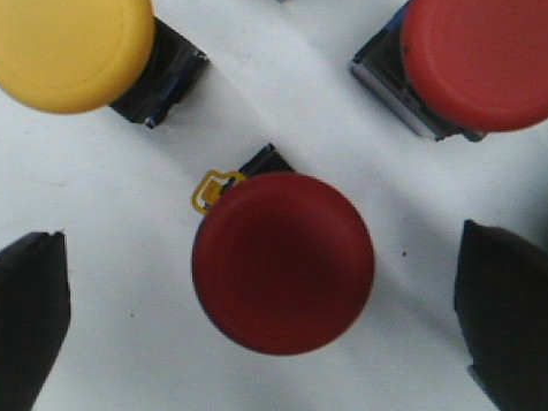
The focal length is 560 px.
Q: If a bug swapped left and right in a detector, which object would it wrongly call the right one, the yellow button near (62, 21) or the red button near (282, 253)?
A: The yellow button.
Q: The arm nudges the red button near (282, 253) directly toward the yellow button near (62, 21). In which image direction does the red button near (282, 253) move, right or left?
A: Left.
